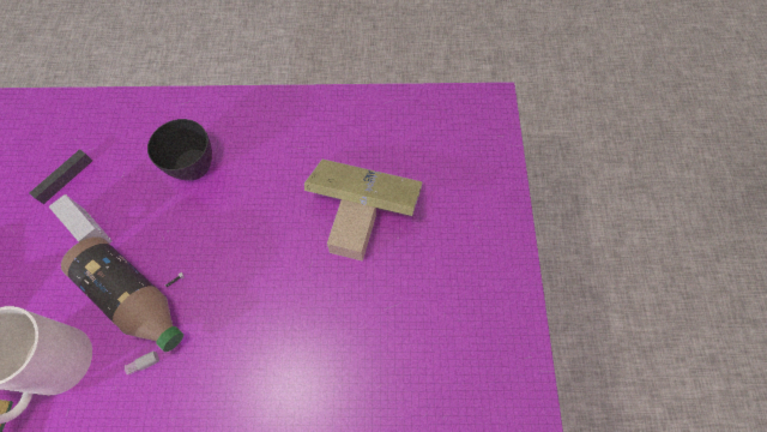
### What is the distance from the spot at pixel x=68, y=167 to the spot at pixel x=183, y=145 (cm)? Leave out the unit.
17

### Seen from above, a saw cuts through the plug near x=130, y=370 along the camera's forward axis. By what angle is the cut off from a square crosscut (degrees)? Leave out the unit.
27

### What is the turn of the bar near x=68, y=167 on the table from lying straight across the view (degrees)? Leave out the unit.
53

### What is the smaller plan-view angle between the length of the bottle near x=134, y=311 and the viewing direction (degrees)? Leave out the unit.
49

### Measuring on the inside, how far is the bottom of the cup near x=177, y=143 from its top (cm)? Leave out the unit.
6

